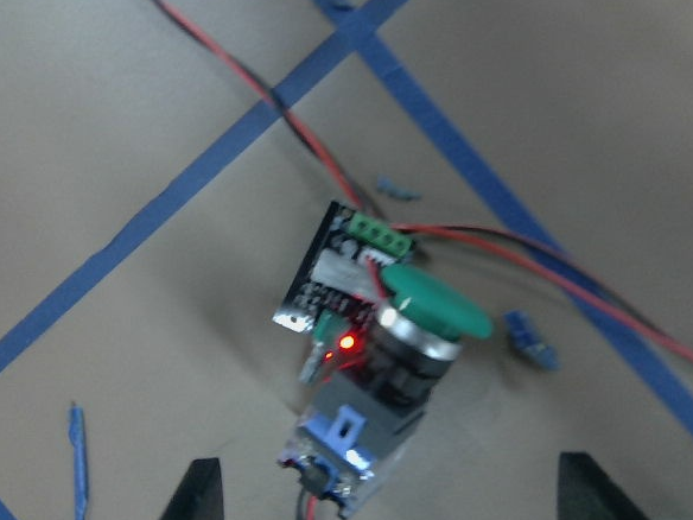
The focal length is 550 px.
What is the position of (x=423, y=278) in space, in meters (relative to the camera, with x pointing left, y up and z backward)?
(-0.024, -0.006, -0.173)

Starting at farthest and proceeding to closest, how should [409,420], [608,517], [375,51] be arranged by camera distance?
[375,51] > [409,420] > [608,517]

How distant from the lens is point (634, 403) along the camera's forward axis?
0.648 feet

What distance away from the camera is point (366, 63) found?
203 mm

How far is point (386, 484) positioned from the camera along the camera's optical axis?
0.687 feet

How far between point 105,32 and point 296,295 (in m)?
0.126

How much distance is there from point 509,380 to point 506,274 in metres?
0.039

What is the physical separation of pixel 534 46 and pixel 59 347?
0.703ft

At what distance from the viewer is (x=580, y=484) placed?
0.129 metres

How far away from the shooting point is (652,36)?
19.2 cm

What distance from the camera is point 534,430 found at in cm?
20.2

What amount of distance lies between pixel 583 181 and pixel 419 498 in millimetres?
132

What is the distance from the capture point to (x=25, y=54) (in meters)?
0.217

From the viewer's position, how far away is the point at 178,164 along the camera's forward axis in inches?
8.34

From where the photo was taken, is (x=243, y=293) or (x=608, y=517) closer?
(x=608, y=517)

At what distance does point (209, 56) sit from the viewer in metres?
0.209

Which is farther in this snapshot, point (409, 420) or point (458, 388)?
point (458, 388)

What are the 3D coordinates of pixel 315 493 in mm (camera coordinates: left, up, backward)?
(10, -76, -178)

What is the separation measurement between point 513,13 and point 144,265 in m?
0.166

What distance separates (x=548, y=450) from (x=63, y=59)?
23.7 cm

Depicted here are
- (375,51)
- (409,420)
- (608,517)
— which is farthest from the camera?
(375,51)

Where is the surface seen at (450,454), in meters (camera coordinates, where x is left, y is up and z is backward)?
(-0.039, -0.073, -0.206)
